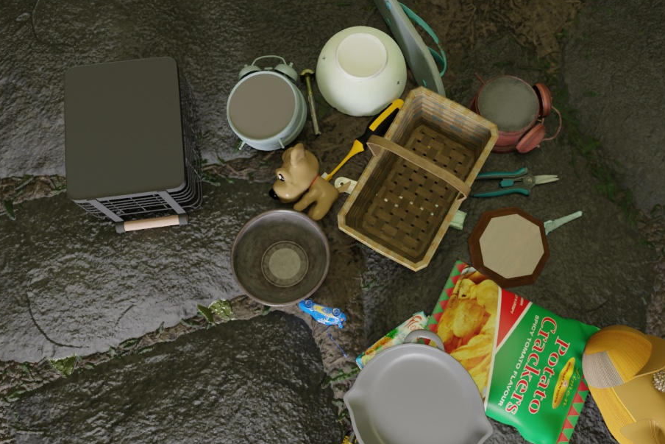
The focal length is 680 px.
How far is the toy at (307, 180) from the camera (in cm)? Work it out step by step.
Opposite edges: (282, 153), (334, 201)
True size across the view ~ 10.9 cm
Size in pixels = sqrt((334 - 282)**2 + (201 - 153)**2) = 71 px
Distance from the camera = focal length * true size / size in pixels = 680 * 10.9 / 71 = 104.4 cm
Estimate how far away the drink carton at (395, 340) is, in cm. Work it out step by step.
Opposite edges: (355, 362), (427, 316)
True size across the view ~ 12.6 cm
Size in pixels = sqrt((427 - 355)**2 + (362 - 316)**2) = 85 px
Distance from the camera = focal length * true size / size in pixels = 680 * 12.6 / 85 = 100.8 cm
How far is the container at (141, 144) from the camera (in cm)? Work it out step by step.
Opposite edges: (133, 60), (133, 230)
True size across the view ~ 25.6 cm
Size in pixels = 230 - 60 = 170 px
Distance from the camera = focal length * true size / size in pixels = 680 * 25.6 / 170 = 102.4 cm
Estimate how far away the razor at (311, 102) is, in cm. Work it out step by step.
Opposite edges: (307, 69), (315, 134)
True size across the view ~ 10.8 cm
Size in pixels = sqrt((315 - 307)**2 + (134 - 69)**2) = 65 px
Distance from the camera = focal length * true size / size in pixels = 680 * 10.8 / 65 = 113.0 cm
